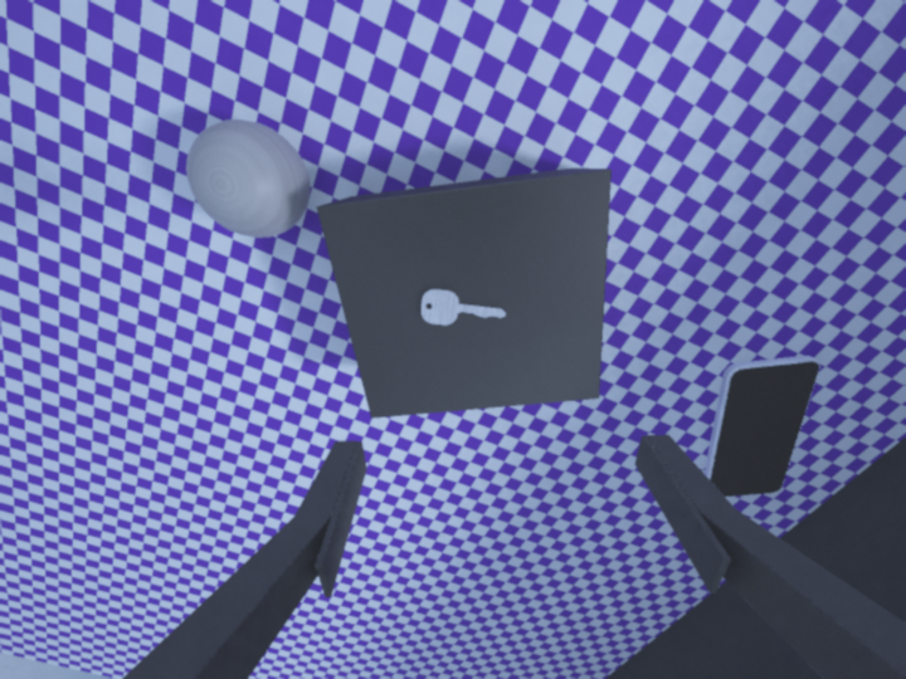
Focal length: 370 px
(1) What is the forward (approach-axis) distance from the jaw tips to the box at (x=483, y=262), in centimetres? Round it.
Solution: 14 centimetres
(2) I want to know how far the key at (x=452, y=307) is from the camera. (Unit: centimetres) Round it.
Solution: 22 centimetres
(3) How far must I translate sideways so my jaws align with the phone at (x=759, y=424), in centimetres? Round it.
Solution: 26 centimetres to the right
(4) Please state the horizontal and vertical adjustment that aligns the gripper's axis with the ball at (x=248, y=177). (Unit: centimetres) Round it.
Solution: 12 centimetres to the left, 6 centimetres up
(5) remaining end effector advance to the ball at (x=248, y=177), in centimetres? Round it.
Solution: 15 centimetres
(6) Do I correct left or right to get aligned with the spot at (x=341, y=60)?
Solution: Left
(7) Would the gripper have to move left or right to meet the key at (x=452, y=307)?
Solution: Left
